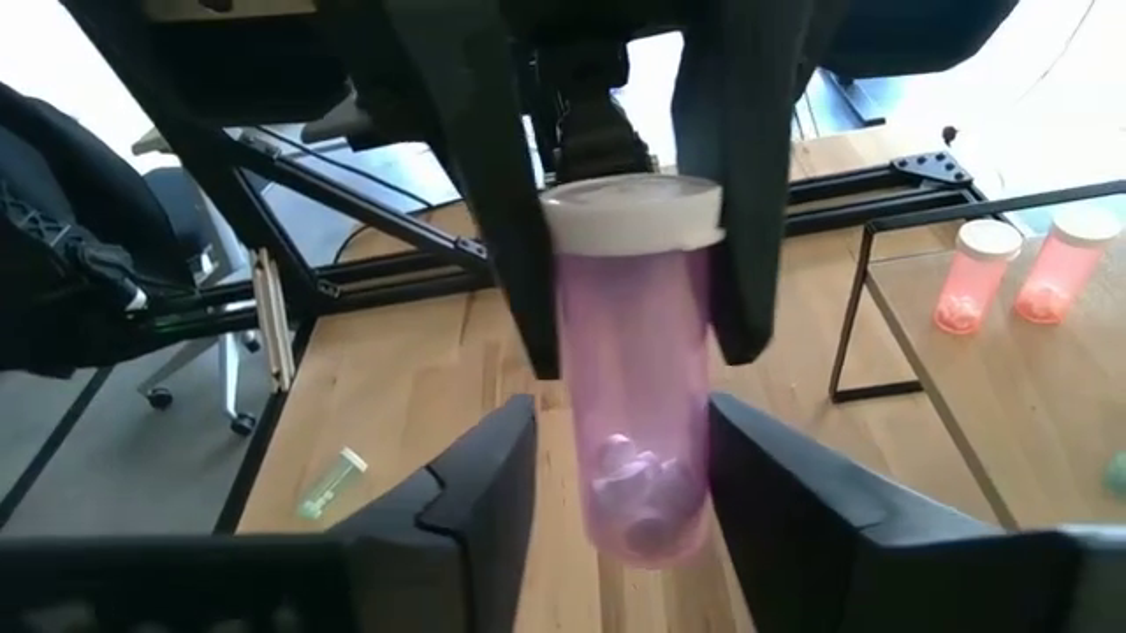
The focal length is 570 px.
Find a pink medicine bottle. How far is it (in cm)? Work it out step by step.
Position in the image: (1084, 227)
Edges: (1026, 319), (1097, 208)
Size in pixels = sqrt((1097 - 1026)^2 + (319 - 208)^2) = 132 px
Physical size: about 6.6 cm
Depth = focal length * physical size / size in pixels = 570 * 6.6 / 132 = 28.5 cm
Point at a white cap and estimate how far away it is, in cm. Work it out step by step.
Position in the image: (636, 213)
Edges: (546, 218), (719, 211)
Size in pixels = sqrt((719 - 546)^2 + (218 - 211)^2) = 173 px
Physical size: about 2.7 cm
Depth = focal length * physical size / size in pixels = 570 * 2.7 / 173 = 8.9 cm
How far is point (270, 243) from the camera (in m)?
0.592
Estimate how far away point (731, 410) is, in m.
0.096
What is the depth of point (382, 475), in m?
0.498
